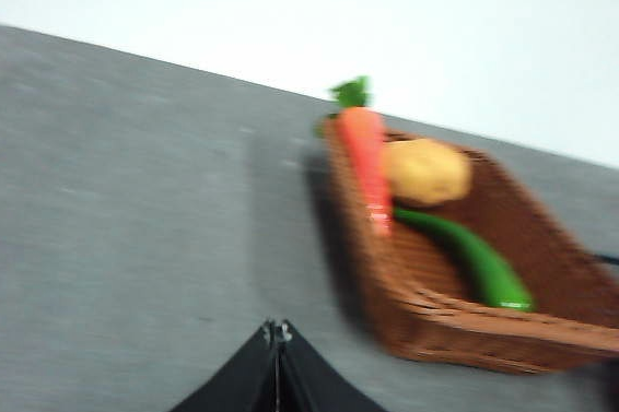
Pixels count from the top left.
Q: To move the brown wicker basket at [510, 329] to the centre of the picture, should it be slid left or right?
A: Left.
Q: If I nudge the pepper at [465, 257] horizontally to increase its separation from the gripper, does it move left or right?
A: Right.
